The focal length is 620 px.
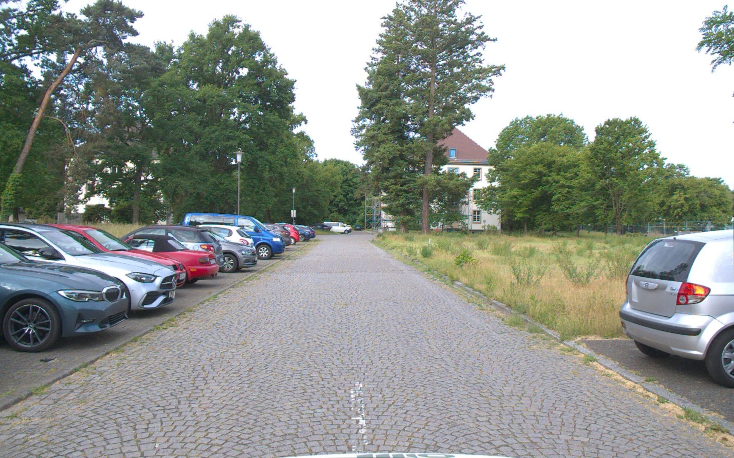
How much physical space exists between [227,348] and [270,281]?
9493mm

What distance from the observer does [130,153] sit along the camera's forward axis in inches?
2343

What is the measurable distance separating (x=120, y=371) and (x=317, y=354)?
2158 millimetres

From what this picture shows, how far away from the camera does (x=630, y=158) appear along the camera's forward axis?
5698 cm

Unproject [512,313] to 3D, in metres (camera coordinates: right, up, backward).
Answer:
(2.59, -1.57, -11.42)

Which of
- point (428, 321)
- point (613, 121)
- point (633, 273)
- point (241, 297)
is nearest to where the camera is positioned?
point (633, 273)

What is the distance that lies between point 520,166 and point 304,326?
70037 millimetres

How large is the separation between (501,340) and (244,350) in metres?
3.43

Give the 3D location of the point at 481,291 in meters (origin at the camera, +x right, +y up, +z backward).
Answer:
(2.55, -1.50, -14.56)

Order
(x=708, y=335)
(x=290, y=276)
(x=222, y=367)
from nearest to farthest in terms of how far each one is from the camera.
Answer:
(x=708, y=335) < (x=222, y=367) < (x=290, y=276)

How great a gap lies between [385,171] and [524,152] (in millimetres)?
17809

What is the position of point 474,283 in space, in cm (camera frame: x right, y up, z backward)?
(260, -140, -1577)

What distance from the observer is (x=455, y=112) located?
6767 centimetres

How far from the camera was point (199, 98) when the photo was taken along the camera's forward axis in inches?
2873

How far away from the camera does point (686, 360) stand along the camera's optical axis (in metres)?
7.15

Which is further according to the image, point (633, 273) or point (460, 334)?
point (460, 334)

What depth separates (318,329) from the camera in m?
8.98

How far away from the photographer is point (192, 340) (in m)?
8.27

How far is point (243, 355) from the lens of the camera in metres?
7.13

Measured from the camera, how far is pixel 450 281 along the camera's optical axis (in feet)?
57.4

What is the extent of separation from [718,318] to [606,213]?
57834mm

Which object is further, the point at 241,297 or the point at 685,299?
the point at 241,297

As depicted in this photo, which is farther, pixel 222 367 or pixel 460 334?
pixel 460 334
